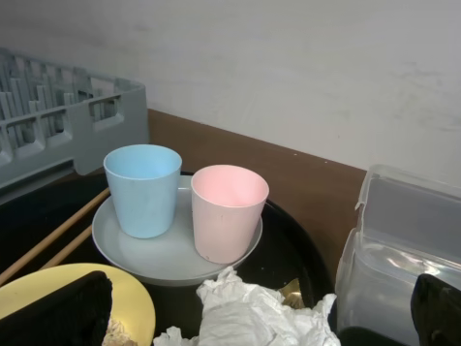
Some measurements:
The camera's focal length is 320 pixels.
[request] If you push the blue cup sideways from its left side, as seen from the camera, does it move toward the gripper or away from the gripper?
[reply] toward the gripper
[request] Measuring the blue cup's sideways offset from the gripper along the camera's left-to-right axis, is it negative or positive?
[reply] negative
